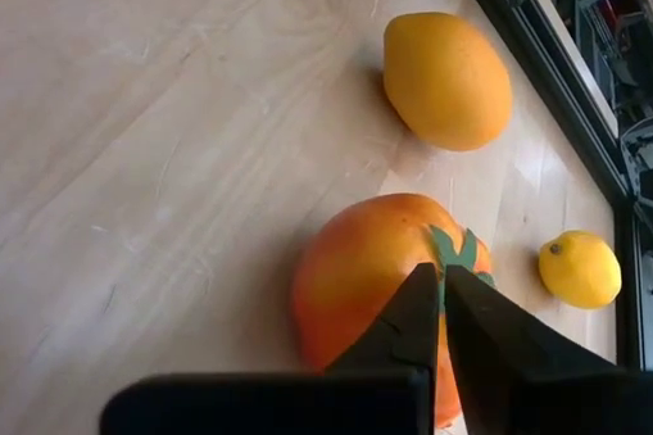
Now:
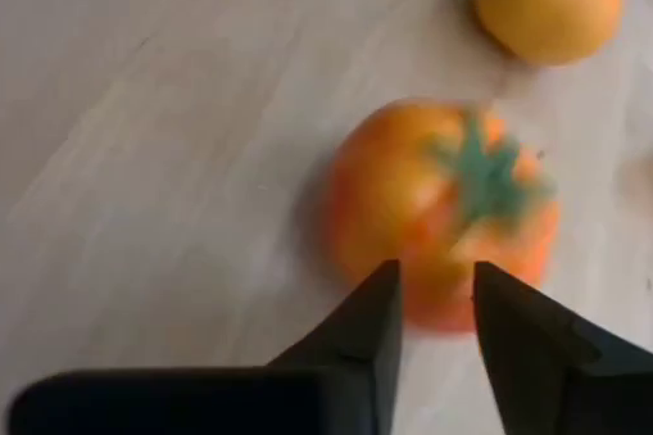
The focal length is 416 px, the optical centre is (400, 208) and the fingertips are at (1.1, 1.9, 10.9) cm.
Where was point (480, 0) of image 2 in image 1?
[387, 75]
